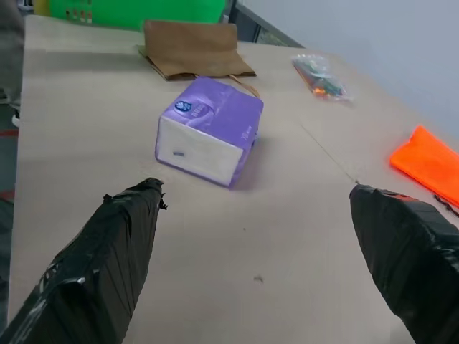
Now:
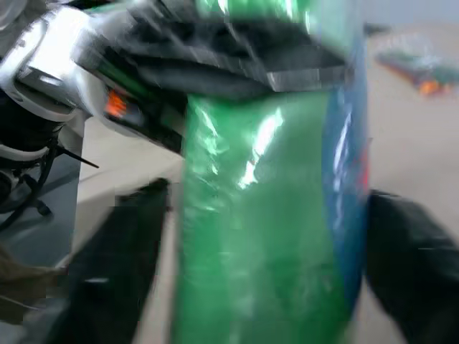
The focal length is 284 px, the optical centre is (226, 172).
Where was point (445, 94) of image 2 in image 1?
[327, 99]
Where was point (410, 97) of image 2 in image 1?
[306, 93]
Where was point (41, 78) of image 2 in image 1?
out of view
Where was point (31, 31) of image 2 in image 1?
out of view
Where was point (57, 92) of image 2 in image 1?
out of view
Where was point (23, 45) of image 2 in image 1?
out of view
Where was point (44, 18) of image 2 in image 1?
out of view
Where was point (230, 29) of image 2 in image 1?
out of view
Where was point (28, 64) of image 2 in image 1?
out of view
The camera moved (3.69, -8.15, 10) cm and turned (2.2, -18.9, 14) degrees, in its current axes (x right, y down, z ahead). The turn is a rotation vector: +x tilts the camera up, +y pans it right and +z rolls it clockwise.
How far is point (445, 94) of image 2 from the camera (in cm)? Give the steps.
In image 1: (327, 99)
Lens distortion: small
Corrected for the turn = (327, 99) rotated by (-2.2, 18.9, -14) degrees = (423, 59)
Shift in y = 59 − 94 = -35 px
Pixels from centre = 59 − 172 = -113 px
Depth = (focal length × move down − pixels from centre × move ahead) / shift = (284 × (-8.15) − (-113) × 10) / (-35) = (-2314.6 − (-1130)) / (-35) = -1184.6 / (-35) = 33.8 cm
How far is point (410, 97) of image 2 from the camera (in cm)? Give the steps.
In image 1: (306, 93)
Lens distortion: small
Corrected for the turn = (306, 93) rotated by (-2.2, 18.9, -14) degrees = (394, 62)
Shift in y = 62 − 97 = -35 px
Pixels from centre = 62 − 172 = -110 px
Depth = (focal length × move down − pixels from centre × move ahead) / shift = (284 × (-8.15) − (-110) × 10) / (-35) = (-2314.6 − (-1100)) / (-35) = -1214.6 / (-35) = 34.7 cm
